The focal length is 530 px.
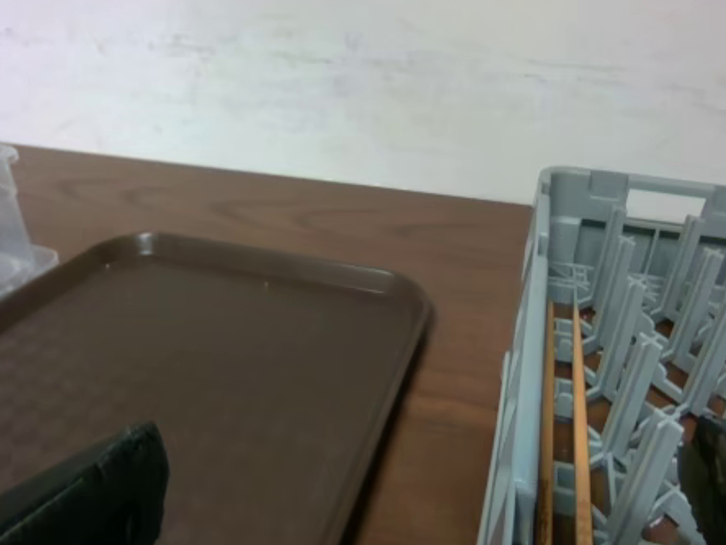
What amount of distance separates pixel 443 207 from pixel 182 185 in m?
0.302

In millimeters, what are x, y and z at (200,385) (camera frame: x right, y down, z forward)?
(-102, 72, 349)

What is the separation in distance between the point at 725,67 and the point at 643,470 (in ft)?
1.466

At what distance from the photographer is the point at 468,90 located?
54.8 cm

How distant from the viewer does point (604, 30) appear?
487 millimetres

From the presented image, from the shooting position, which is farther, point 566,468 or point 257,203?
point 257,203

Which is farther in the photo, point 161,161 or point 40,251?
point 161,161

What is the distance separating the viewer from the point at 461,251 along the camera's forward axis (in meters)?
0.499

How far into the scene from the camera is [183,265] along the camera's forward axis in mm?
476

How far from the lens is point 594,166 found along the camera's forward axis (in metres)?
0.548

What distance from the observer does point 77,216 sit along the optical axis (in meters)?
0.560

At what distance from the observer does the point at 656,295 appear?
40.7cm

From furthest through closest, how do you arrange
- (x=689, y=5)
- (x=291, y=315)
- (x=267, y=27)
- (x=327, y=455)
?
(x=267, y=27) > (x=689, y=5) > (x=291, y=315) > (x=327, y=455)

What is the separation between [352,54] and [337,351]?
34.1 cm

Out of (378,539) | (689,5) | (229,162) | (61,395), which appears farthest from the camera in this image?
(229,162)

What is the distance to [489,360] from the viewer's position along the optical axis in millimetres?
365

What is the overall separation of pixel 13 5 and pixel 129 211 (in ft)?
0.984

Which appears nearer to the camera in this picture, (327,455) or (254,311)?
(327,455)

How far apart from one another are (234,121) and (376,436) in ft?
1.502

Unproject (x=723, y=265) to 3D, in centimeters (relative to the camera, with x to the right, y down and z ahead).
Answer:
(29.0, -0.5, 39.9)

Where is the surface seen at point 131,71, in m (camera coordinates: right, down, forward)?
(-0.268, -0.234, 0.643)

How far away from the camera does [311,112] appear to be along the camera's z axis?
606 millimetres

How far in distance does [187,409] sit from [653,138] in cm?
49.7
